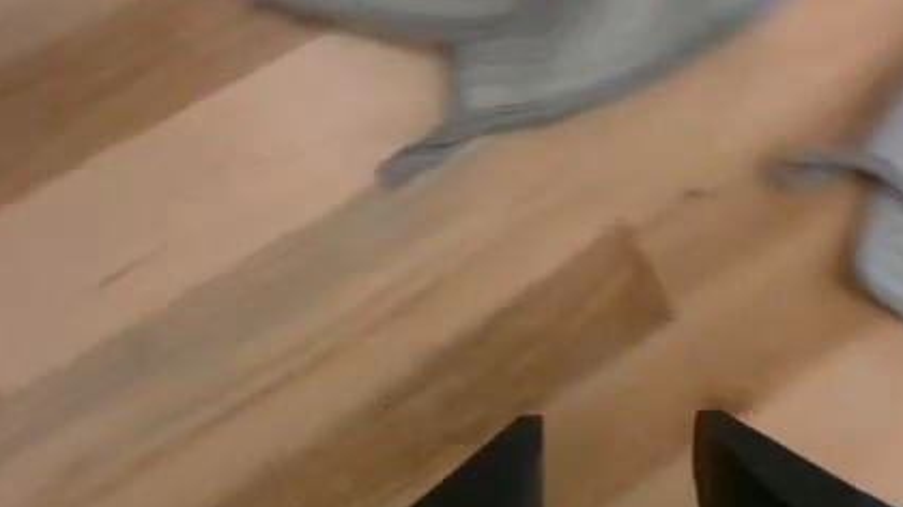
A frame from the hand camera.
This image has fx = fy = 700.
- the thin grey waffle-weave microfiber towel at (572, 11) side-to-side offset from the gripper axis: left: 0.4 cm
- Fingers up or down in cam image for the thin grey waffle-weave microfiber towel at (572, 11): up
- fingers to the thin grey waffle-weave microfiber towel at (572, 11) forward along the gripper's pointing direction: 13.6 cm
